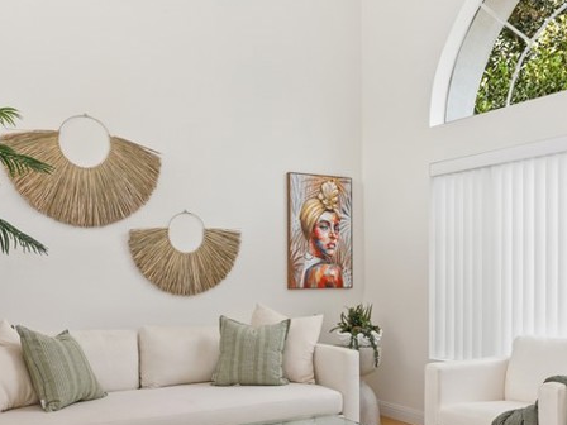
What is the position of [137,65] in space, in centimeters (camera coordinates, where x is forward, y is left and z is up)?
(414, 99, 97)

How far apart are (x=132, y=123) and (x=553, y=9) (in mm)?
2755

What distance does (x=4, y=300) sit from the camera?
3.51 m

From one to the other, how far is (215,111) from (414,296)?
6.50 ft

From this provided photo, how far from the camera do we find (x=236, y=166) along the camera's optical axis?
447 centimetres

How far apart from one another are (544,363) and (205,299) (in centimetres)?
218

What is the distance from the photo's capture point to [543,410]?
272 centimetres

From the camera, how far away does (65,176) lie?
12.4 feet

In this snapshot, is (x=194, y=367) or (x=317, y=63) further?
(x=317, y=63)

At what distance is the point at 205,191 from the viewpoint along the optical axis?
431 centimetres

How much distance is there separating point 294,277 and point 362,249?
0.71 metres

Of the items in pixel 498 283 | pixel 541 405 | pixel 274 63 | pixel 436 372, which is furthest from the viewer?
pixel 274 63

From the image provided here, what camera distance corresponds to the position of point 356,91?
5.15 meters

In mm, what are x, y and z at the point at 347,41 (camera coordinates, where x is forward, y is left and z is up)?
(5143, -507, 1374)

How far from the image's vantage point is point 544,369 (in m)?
3.33

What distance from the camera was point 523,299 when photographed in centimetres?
383

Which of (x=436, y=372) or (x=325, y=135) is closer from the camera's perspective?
(x=436, y=372)

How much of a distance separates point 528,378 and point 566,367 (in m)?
0.22

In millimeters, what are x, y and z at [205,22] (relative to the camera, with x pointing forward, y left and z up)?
(4450, 564, 1337)

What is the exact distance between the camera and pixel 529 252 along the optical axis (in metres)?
3.82

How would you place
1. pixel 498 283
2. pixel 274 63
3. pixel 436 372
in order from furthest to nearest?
pixel 274 63
pixel 498 283
pixel 436 372

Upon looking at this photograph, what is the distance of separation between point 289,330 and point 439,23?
94.9 inches

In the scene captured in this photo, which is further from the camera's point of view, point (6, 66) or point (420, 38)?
point (420, 38)
